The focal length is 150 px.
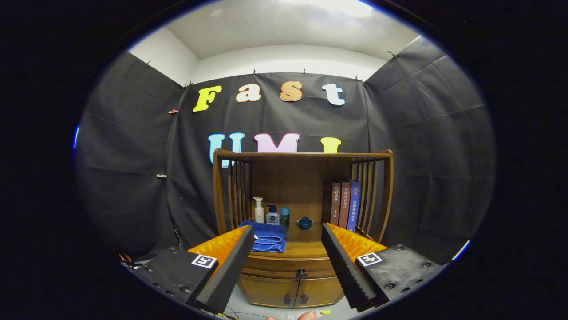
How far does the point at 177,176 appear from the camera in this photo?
3.460 feet

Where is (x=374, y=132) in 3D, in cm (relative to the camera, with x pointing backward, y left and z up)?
(-101.2, -72.3, 31.4)

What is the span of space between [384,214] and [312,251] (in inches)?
11.39

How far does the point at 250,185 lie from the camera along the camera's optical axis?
2.489 ft

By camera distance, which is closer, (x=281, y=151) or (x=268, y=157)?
(x=268, y=157)

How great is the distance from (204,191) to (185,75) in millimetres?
1695

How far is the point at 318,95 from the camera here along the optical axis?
3.498 feet

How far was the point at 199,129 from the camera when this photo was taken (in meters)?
1.077

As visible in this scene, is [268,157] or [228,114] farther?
[228,114]

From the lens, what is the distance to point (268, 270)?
38.3 centimetres

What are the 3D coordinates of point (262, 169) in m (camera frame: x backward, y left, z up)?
(-0.767, 0.130, -0.022)

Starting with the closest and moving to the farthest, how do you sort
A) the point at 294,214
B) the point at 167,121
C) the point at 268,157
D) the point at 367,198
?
the point at 268,157 → the point at 367,198 → the point at 294,214 → the point at 167,121

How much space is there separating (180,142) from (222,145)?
0.474 meters

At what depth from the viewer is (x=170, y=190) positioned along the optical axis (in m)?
1.021

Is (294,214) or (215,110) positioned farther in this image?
(215,110)

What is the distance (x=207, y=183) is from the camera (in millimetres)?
1046

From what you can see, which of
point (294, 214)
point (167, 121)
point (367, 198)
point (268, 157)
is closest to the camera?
point (268, 157)

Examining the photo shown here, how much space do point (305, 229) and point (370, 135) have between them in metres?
0.963

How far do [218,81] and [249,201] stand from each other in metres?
1.329

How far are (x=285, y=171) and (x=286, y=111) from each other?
59.8 centimetres

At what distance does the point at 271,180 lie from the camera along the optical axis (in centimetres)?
76.0

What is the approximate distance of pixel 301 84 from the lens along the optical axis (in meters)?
1.071

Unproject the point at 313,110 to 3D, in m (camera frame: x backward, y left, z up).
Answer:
(-1.059, -0.214, 0.498)
